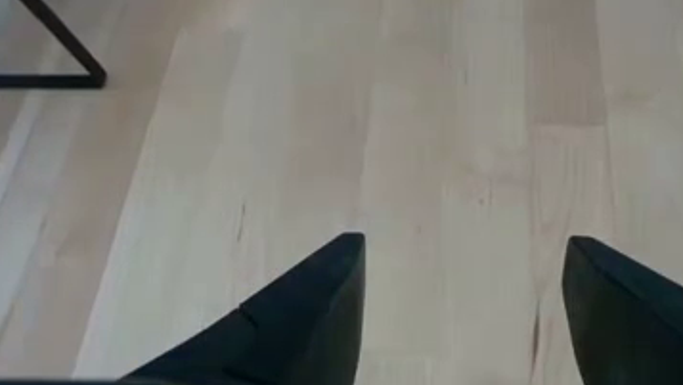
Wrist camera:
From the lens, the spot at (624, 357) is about 7.8 cm away.
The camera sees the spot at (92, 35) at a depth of 44.9 cm.
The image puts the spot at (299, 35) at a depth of 41.7 cm.
